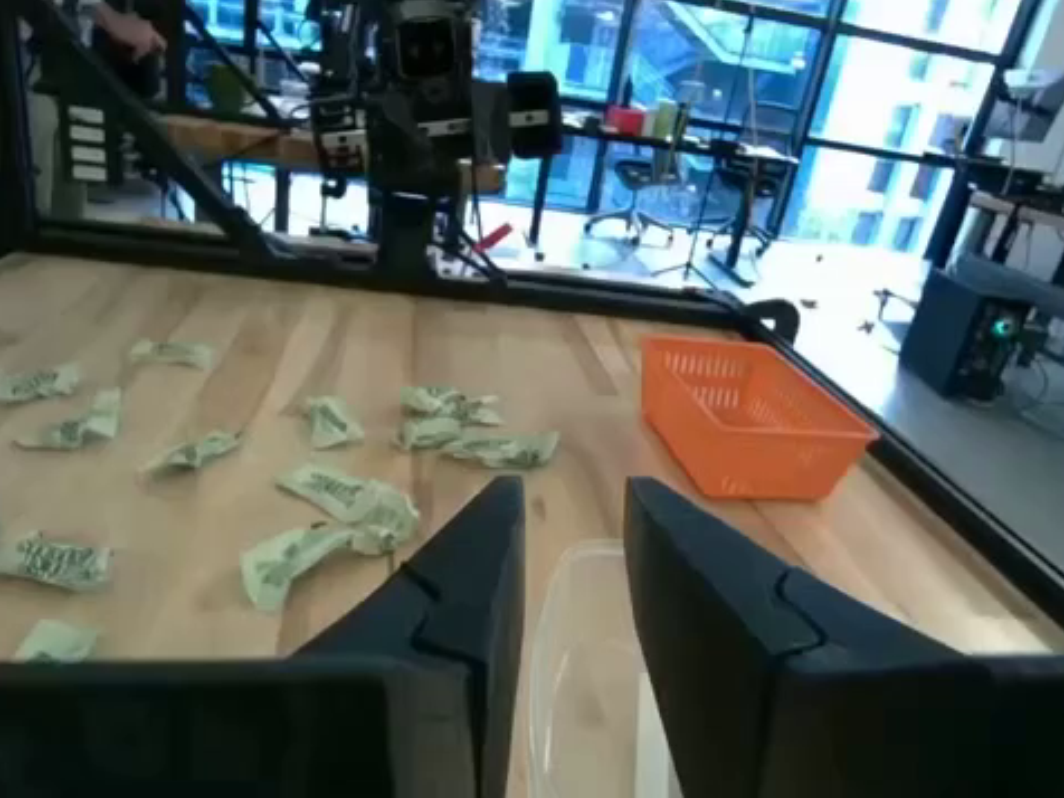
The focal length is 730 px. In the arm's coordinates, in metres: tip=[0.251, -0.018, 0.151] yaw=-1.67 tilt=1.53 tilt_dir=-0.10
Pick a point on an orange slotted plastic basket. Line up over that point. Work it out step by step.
Orange slotted plastic basket: pixel (765, 441)
Going straight down, the gripper lands: below the image
Offset right in the image ~ 0.147 m
Offset up in the image ~ 0.293 m
Image right, in the arm's axes = (cos(yaw), sin(yaw)) = (cos(-1.67), sin(-1.67)) = (-0.099, -0.995)
Image up, in the arm's axes = (-sin(yaw), cos(yaw)) = (0.995, -0.099)
Move = offset right * image right + offset up * image up = 0.147 * (-0.099, -0.995) + 0.293 * (0.995, -0.099) = (0.277, -0.175) m
New position = tip + move = (0.251, -0.018) + (0.277, -0.175) = (0.528, -0.193) m
Distance to move = sqrt(0.277**2 + (-0.175)**2) = 0.328 m
Lined up already (within 0.02 m)? 0.328 >= 0.02, so no
